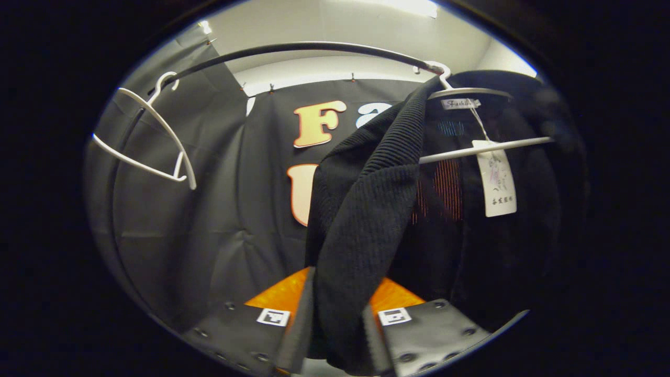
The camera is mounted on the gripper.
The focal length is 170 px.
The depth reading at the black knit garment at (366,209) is 0.10 m.
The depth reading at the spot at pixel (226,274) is 0.54 m.
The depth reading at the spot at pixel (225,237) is 0.61 m.
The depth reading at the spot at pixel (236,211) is 0.70 m.
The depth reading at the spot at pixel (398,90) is 0.79 m.
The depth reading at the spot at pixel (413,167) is 0.11 m.
